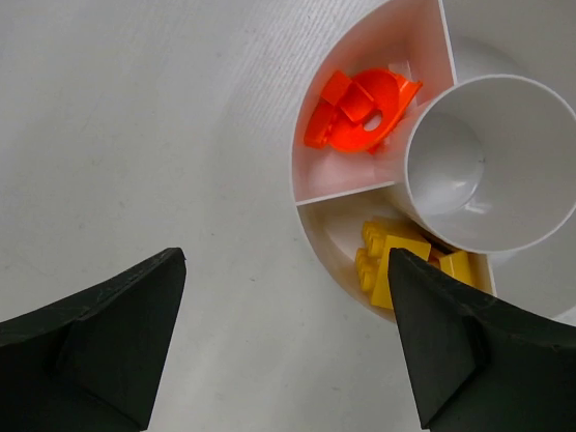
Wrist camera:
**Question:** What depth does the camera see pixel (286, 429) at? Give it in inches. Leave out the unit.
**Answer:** 11.2

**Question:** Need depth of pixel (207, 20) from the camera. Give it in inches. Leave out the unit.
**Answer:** 10.0

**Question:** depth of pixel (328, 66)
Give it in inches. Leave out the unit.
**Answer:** 7.0

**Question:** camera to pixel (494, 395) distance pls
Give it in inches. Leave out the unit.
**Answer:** 2.7

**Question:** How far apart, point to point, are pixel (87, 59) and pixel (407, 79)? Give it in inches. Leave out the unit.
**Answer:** 8.0

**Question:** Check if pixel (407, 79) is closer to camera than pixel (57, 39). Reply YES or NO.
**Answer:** YES

